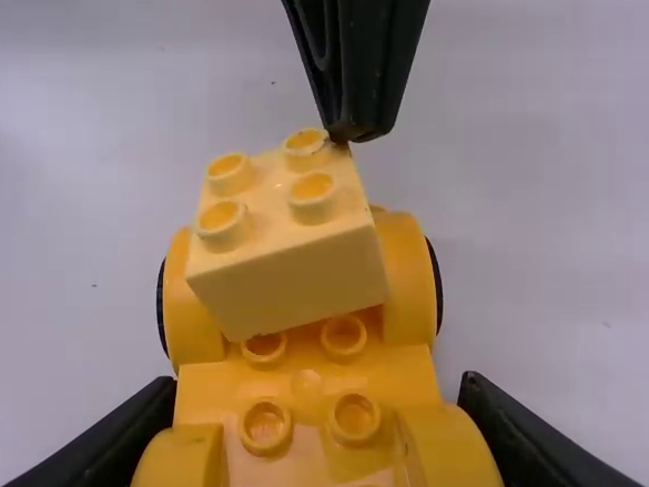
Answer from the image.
Q: Quick sanity check: the pale block seen at (290, 272) more than 0.1 metres out from the camera? Reply YES or NO.
A: NO
Q: How far apart, point to point, are the pale block seen at (290, 272) and the spot at pixel (575, 402) in metres? Number only.
A: 0.078
Q: Work out how much farther the spot at pixel (78, 132) lies from the camera than the spot at pixel (184, 450) does. Report lengths in metres. Number only.
A: 0.104
Q: How far would I have to move to get from the spot at pixel (277, 90) to the spot at pixel (468, 336) in a straight line in metres? Number only.
A: 0.131
Q: How far off is the spot at pixel (468, 336) from whoever took this picture in metres? Number only.
A: 0.114
Q: What's the z-distance of the spot at pixel (615, 186) from the camera in metres? Number only.
A: 0.147
Q: From the viewpoint of this shot, is the spot at pixel (620, 468) under 0.2 metres away? Reply YES or NO.
A: YES
